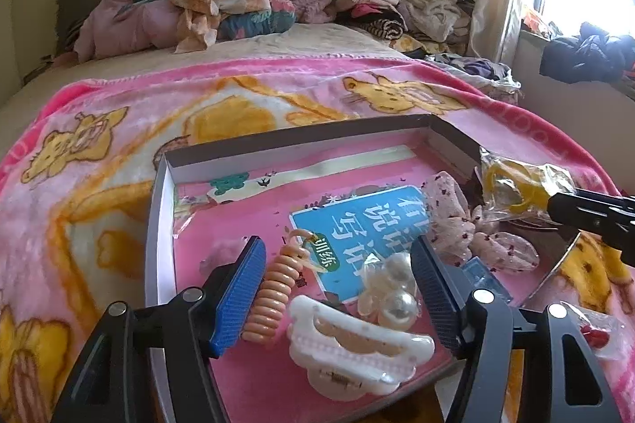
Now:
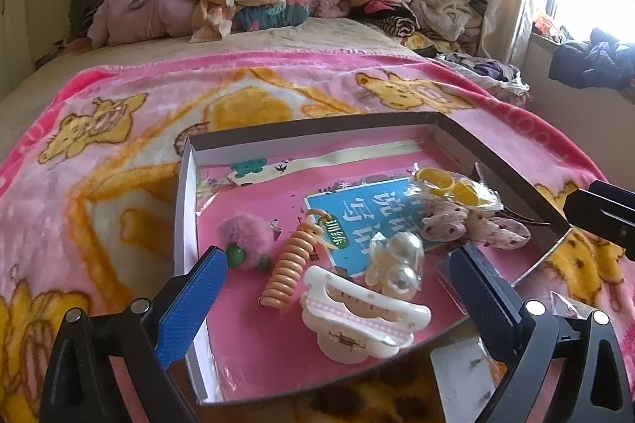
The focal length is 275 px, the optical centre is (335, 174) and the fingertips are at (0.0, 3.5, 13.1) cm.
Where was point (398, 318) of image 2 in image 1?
[397, 351]
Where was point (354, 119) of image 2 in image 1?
[342, 126]
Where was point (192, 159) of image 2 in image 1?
[168, 176]
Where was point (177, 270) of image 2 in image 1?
[148, 301]
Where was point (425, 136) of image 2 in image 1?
[418, 140]
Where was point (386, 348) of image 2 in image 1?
[384, 386]
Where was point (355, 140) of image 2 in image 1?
[343, 149]
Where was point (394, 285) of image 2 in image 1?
[391, 315]
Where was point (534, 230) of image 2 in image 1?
[541, 238]
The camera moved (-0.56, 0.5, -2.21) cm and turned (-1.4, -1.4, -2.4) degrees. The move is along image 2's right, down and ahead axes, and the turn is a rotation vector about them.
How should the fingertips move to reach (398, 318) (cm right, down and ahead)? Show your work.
In image 1: (397, 351)
Lens distortion: too large to triangulate
Depth by eye ~ 13.3 cm
Right of the camera ~ 3.4 cm
Down from the camera ~ 7.9 cm
Offset = (right, down, depth) - fingertips = (3.4, 7.9, 13.3) - (0.0, 3.5, 13.1) = (3.4, 4.4, 0.2) cm
Between the fingers? no
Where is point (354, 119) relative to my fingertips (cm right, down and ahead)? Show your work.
In image 1: (342, 126)
Lens distortion: small
With the camera's turn undone = (342, 126) rotated by (1.4, 1.4, 2.4) degrees = (351, 119)
Parallax in x = 351 - 354 = -3 px, too small to triangulate
Depth by eye ~ 30.2 cm
Right of the camera = (x - centre x) * depth / focal length = (354 - 335) * 30.2 / 275 = 2.1 cm
Down from the camera = (y - centre y) * depth / focal length = (119 - 174) * 30.2 / 275 = -6.0 cm
Offset = (right, down, depth) - fingertips = (2.1, -6.0, 30.2) - (0.0, 3.5, 13.1) = (2.1, -9.5, 17.1) cm
Between the fingers? no
